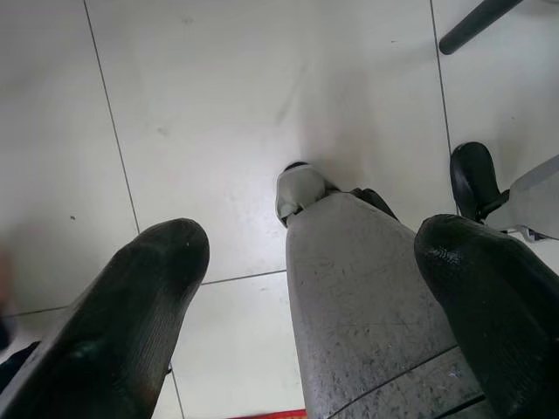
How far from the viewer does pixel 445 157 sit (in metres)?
0.603

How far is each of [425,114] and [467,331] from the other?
22.71 inches

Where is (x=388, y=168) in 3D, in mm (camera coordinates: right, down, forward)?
(177, -68, 607)

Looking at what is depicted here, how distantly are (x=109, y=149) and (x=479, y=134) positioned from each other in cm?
63.7

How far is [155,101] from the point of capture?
0.604 m

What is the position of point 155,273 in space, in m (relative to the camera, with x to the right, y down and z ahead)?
(-0.026, 0.013, 0.072)

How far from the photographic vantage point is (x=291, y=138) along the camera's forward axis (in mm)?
602

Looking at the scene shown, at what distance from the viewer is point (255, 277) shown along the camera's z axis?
641mm

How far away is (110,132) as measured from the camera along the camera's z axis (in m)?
0.616

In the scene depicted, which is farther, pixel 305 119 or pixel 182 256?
pixel 305 119

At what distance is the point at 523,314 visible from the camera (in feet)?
0.207

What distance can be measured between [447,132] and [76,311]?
63.6 centimetres

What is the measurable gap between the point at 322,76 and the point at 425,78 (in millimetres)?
170

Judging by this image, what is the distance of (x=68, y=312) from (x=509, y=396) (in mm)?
84

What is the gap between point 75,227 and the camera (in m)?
0.650

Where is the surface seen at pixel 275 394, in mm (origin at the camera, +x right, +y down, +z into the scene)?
(-18, 351, 667)

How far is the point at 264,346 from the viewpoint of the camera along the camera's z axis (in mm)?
656

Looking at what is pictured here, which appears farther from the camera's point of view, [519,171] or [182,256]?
[519,171]

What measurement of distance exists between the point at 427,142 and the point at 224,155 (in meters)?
0.347

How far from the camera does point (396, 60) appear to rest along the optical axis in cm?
58.3
